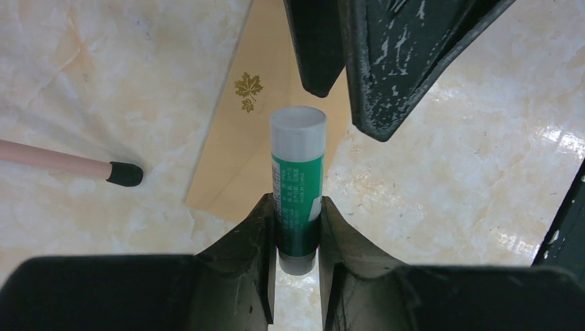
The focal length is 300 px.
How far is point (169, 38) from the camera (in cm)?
25.3
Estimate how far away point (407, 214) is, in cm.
27.0
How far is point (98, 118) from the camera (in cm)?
26.0
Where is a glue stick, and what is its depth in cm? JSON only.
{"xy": [297, 122], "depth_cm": 9.7}
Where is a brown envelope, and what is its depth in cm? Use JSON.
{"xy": [263, 89], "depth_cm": 25.6}
